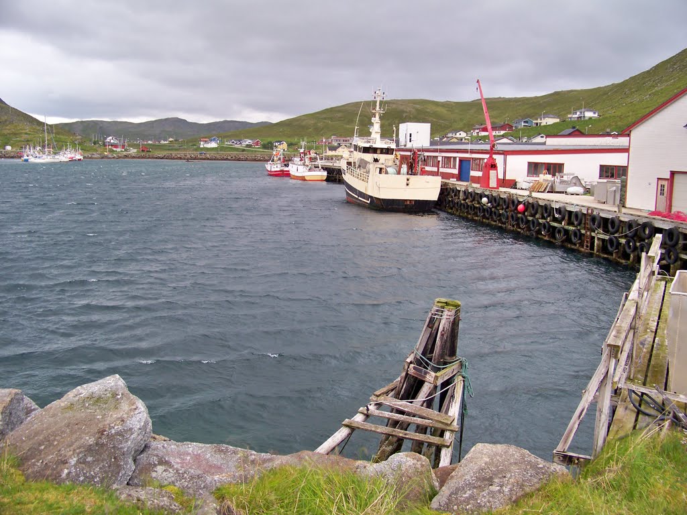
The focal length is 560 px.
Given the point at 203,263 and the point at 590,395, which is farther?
the point at 203,263

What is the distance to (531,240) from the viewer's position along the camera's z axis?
3378 cm

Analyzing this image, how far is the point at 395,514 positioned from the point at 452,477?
90 centimetres

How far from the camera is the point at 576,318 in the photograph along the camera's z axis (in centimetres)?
1798

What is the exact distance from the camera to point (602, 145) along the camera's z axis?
171ft

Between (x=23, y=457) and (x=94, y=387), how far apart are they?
3.41ft

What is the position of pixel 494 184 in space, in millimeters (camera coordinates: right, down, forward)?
(12328, -5958, 45562)

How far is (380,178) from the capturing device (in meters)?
46.5

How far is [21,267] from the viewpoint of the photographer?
997 inches

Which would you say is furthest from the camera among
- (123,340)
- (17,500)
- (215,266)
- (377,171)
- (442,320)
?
(377,171)

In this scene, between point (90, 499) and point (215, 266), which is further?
point (215, 266)

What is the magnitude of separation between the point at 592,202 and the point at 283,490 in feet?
106

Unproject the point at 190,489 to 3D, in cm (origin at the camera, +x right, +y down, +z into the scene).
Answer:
(-153, 231, 555)

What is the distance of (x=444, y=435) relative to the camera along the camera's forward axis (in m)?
7.67

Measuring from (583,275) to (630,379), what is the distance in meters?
17.6

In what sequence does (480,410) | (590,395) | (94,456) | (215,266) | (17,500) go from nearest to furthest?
(17,500) → (94,456) → (590,395) → (480,410) → (215,266)

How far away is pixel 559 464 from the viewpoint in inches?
245

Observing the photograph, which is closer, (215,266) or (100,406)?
(100,406)

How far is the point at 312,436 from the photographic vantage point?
1070 cm

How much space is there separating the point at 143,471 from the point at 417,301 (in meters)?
15.0

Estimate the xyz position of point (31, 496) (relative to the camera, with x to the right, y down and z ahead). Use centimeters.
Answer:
(-263, 201, 469)

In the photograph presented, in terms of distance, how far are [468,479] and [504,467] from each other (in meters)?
0.41

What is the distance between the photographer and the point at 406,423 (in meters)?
8.91
